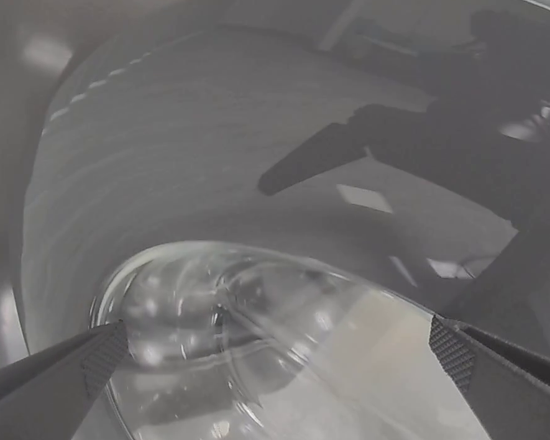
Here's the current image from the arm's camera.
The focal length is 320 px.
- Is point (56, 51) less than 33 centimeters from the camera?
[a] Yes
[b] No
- a
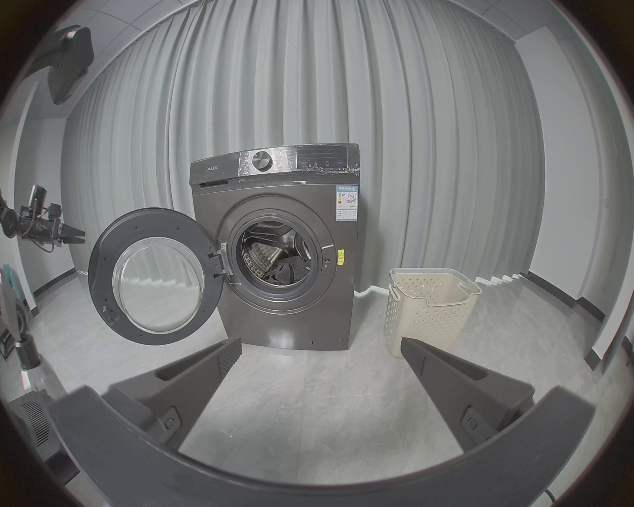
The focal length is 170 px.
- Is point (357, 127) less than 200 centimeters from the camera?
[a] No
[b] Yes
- b
